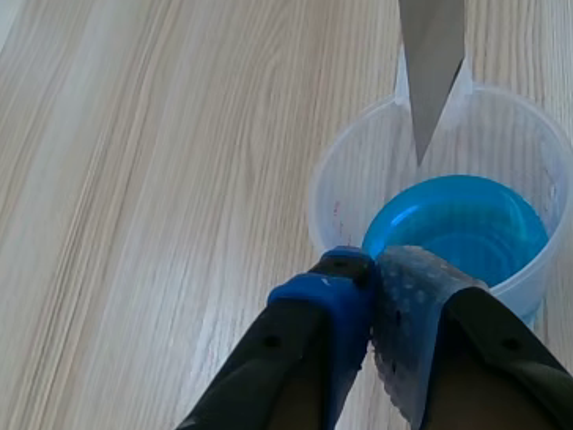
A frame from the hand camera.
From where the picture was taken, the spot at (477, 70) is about 0.352 m away.
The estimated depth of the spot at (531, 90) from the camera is 0.333 m.
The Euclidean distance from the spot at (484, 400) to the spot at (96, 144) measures 0.385 m.
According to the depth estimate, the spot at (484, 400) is 0.088 m from the camera.
